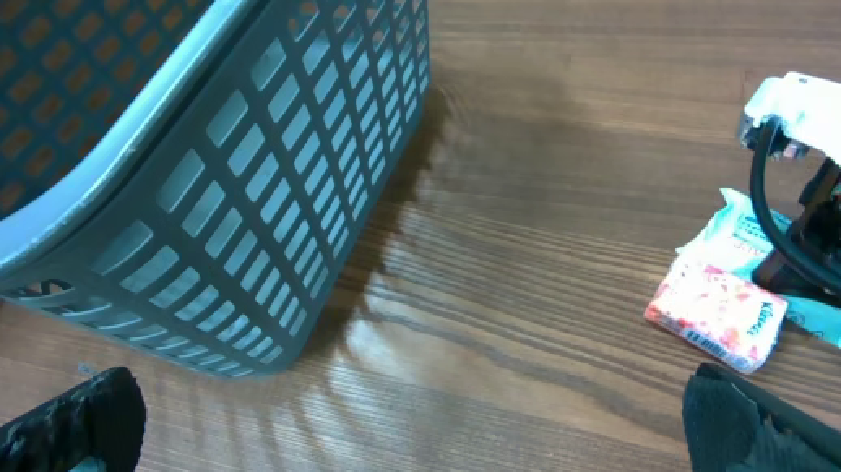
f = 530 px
[request] What's the left-right and up-down distance between where the gripper is pointing and the basket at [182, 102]?
Options: 85 mm to the right, then 23 mm up | 85 mm to the right, then 23 mm down | 85 mm to the left, then 23 mm down | 85 mm to the left, then 23 mm up
[reply] 85 mm to the left, then 23 mm up
[request] Going 200 mm along the direction the fingers point: short of the basket still?
Options: No | Yes
[reply] No
